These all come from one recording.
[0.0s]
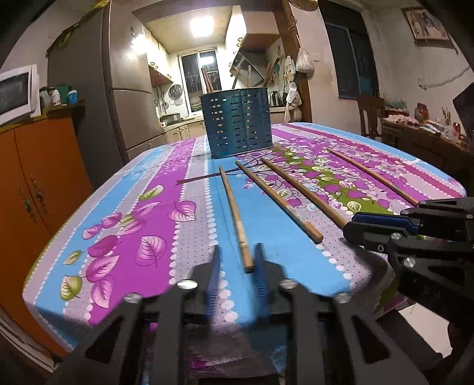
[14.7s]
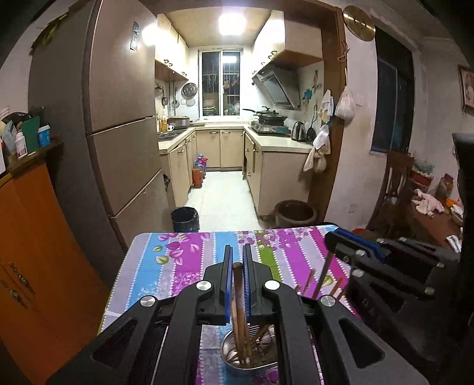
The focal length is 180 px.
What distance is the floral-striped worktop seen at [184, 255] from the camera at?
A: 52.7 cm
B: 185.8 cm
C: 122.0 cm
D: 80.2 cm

A: 52.7 cm

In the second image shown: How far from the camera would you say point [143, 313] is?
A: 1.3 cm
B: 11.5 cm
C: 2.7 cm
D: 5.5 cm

D: 5.5 cm

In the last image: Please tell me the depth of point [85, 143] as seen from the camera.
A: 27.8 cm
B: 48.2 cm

B: 48.2 cm

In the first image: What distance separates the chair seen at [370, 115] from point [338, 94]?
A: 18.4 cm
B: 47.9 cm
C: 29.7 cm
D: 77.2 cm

B: 47.9 cm

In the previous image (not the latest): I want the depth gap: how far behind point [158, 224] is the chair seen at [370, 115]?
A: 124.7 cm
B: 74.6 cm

A: 124.7 cm

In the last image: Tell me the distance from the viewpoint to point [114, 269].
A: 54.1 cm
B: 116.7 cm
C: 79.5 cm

C: 79.5 cm

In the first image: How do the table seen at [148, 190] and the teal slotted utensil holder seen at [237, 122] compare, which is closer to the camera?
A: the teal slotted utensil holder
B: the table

B: the table

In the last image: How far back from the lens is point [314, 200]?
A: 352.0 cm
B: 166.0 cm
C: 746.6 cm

B: 166.0 cm

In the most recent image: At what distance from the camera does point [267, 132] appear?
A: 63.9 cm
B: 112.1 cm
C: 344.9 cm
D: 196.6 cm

D: 196.6 cm

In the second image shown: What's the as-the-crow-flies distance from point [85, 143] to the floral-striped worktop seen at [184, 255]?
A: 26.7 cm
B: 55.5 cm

B: 55.5 cm

